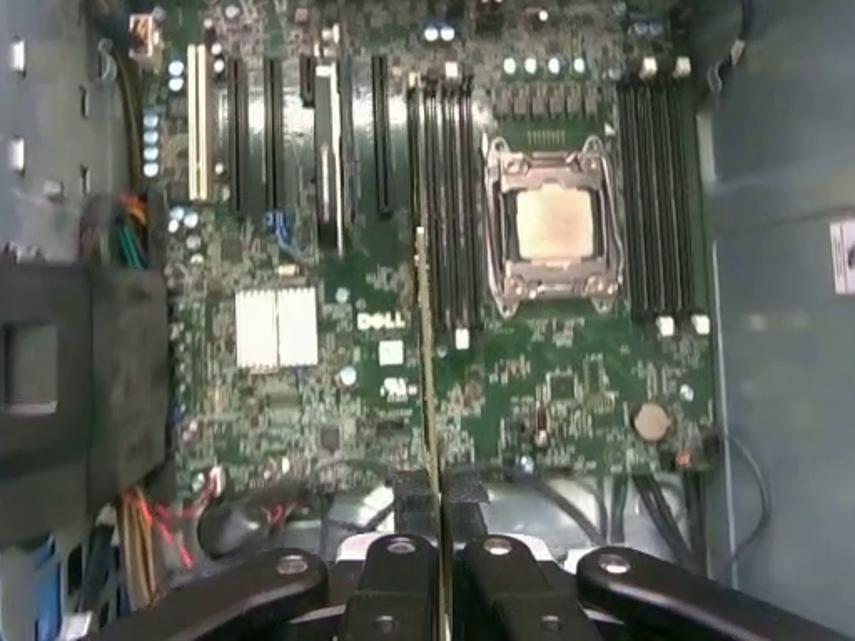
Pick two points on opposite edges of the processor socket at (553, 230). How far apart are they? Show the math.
Real size ≈ 8.3 cm
Edge pixels: (550, 152), (556, 297)
Size in the image = √((556 - 550)² + (297 - 152)²) = 145 px
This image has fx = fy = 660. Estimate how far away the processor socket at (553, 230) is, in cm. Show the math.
Distance from the camera = focal length · real size / size in the image = 660 · 8.3 / 145 = 37.8 cm
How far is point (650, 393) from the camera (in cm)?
37.8
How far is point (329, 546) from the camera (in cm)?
36.3
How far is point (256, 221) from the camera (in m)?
0.373
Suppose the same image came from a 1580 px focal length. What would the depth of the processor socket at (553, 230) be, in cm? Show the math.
Distance from the camera = focal length · real size / size in the image = 1580 · 8.3 / 145 = 90.4 cm
